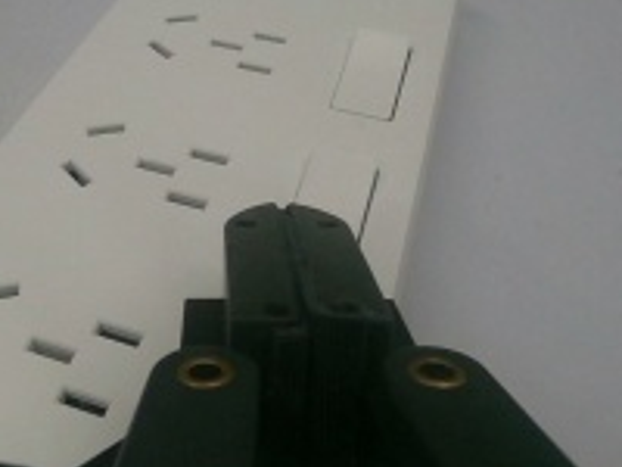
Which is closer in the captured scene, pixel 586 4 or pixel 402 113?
pixel 402 113

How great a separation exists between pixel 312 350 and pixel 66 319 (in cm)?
5.3

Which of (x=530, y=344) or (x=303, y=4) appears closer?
(x=530, y=344)

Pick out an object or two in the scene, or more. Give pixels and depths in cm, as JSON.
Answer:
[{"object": "white power strip", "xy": [63, 256], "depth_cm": 11.7}]

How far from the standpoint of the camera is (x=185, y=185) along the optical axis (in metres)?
0.132

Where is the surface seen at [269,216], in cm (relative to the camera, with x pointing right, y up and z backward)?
(-0.7, 0.3, -10.4)

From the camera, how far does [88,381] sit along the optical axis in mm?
103

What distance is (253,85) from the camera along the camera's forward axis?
0.508 ft

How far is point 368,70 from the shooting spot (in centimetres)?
16.3

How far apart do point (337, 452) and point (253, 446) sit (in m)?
0.021

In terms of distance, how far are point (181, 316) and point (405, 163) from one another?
0.061 m

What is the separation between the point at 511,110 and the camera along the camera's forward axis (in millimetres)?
200

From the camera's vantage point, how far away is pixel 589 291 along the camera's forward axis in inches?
6.37

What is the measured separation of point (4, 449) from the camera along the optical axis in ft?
0.309

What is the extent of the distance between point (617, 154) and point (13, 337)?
0.160m

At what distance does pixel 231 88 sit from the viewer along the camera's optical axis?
154mm

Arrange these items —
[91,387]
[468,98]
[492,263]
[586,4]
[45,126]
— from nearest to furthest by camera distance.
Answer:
[91,387]
[45,126]
[492,263]
[468,98]
[586,4]

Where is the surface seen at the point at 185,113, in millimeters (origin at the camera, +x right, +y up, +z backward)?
(-28, 26, -147)
